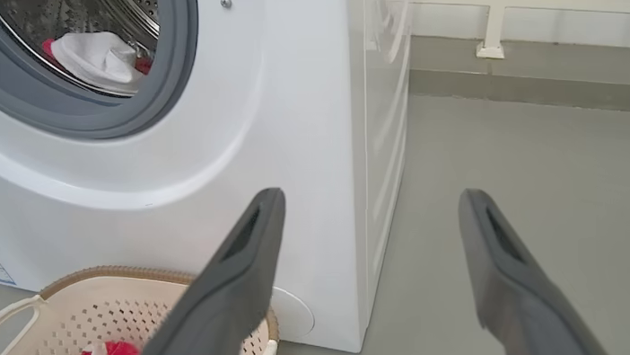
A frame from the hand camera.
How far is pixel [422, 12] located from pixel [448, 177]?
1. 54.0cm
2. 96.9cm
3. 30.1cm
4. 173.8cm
1. 54.0cm
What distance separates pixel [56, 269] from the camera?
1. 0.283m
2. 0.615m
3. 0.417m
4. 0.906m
2. 0.615m
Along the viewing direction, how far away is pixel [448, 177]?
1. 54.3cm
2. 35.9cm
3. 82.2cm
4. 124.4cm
3. 82.2cm
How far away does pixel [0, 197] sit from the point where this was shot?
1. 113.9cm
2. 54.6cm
2. 54.6cm
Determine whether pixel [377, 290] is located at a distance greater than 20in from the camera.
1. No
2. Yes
2. Yes
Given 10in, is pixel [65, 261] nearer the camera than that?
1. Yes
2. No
2. No
